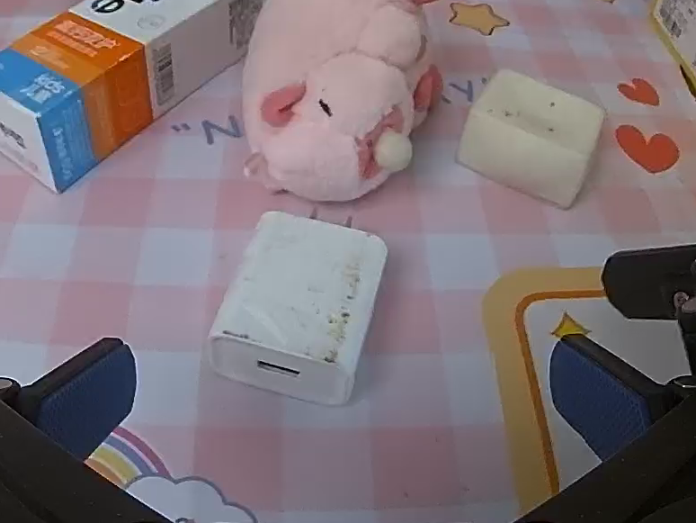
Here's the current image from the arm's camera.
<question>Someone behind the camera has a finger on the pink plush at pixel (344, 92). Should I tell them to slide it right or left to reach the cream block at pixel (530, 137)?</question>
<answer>right</answer>
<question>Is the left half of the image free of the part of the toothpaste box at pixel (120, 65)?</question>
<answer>no</answer>
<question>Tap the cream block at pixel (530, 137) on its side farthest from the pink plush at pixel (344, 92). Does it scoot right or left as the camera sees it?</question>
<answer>left</answer>
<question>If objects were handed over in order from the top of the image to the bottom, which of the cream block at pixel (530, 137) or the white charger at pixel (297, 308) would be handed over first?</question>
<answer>the cream block</answer>
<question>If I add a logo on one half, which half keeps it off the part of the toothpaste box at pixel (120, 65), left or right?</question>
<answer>right</answer>
